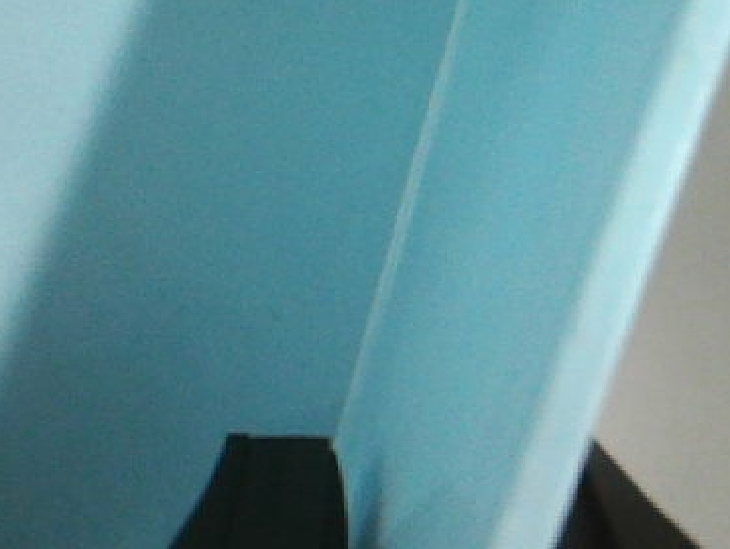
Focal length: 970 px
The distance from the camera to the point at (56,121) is 16 centimetres.
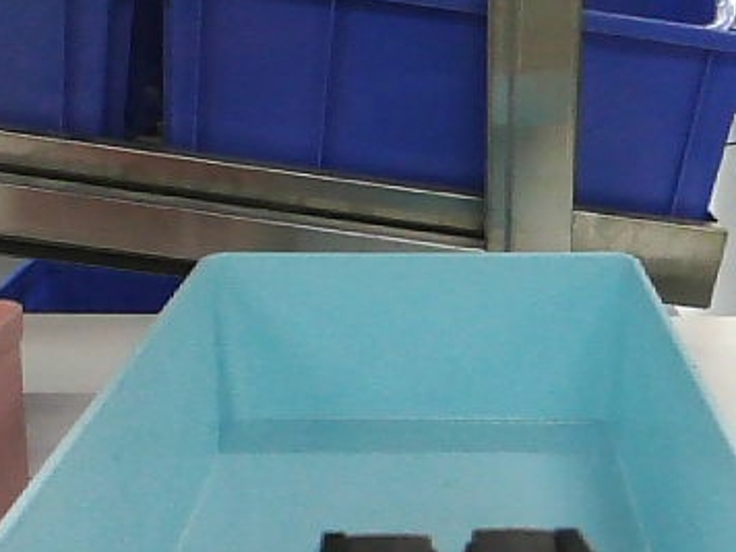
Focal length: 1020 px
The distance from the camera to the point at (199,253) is 76 centimetres.
